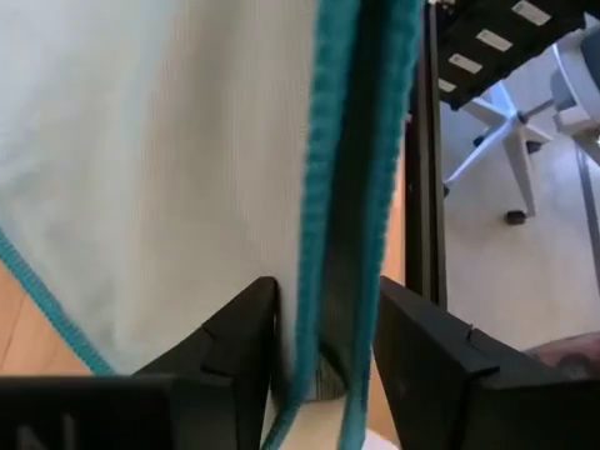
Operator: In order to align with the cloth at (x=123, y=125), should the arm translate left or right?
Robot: The answer is left.
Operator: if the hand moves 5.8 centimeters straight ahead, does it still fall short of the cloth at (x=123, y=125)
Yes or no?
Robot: yes
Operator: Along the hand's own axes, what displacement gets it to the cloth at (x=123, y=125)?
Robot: Move the gripper 8.6 centimeters to the left, 3.6 centimeters up and 9.7 centimeters forward.
